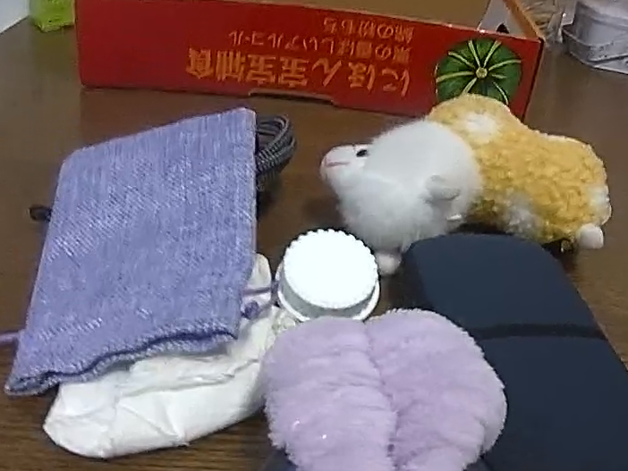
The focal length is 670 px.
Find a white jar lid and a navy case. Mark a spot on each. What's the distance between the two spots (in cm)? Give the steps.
White jar lid: at (333, 273), depth ≈ 24.9 cm
Navy case: at (534, 353), depth ≈ 21.4 cm
Gap in the image plane ≈ 7.3 cm
Depth gap = 24.9 − 21.4 = 3.5 cm
Total distance = √(gap in the image plane² + depth gap²) = √(7.3² + 3.5²) = 8.1 cm
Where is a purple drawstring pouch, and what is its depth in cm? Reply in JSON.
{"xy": [154, 246], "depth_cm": 24.5}
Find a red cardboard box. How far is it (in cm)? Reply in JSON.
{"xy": [310, 58], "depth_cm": 41.8}
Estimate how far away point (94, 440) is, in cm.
18.5
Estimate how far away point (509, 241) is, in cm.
27.3
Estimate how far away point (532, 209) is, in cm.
29.8
